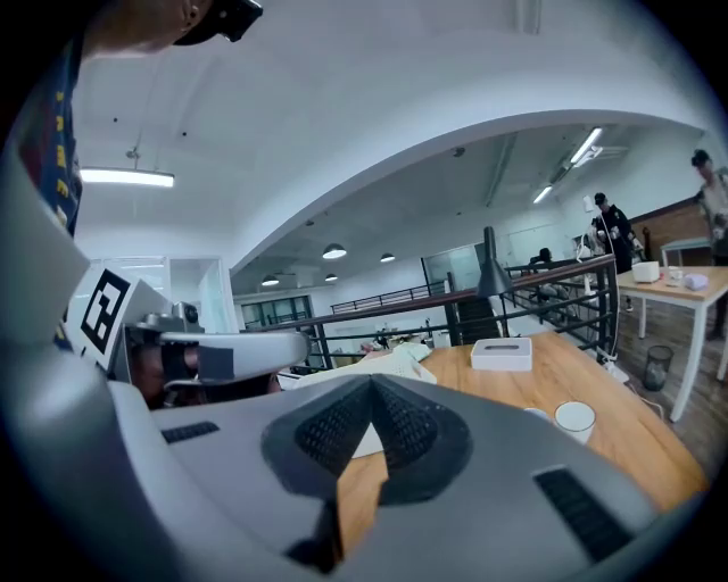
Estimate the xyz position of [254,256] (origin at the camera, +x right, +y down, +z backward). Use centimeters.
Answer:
(-191.8, -54.7, -244.3)

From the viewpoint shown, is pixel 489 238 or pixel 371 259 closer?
pixel 489 238

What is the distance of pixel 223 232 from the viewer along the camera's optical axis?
243.0 centimetres

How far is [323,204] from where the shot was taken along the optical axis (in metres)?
1.64

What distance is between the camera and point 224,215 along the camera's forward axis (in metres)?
2.41

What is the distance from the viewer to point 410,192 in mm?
3778

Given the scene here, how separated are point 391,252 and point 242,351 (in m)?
6.27

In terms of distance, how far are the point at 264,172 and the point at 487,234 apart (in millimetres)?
2934

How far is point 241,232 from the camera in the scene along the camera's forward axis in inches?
94.71

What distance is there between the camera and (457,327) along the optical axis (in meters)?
1.10

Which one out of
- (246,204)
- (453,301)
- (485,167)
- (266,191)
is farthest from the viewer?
(485,167)

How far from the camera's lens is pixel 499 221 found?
15.113 feet

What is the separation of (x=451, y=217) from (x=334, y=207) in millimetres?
3822

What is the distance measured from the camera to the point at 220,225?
236.2 centimetres

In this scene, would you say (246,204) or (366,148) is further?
(246,204)

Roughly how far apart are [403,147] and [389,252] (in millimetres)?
5040

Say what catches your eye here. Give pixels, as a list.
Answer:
- cup [573, 421]

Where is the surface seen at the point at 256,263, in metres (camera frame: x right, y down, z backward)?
(-3.522, -0.816, -4.616)
